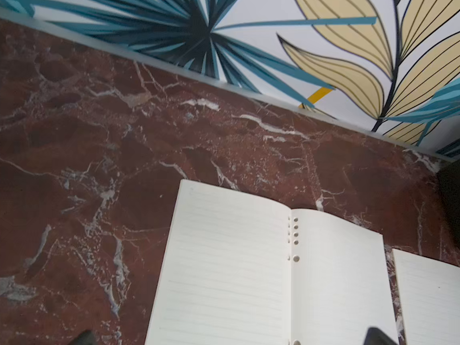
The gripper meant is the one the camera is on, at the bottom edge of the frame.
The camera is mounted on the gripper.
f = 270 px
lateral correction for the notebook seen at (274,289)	right
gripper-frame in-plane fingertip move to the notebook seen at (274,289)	right: 51 mm, down: 146 mm
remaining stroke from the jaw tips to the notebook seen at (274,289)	160 mm
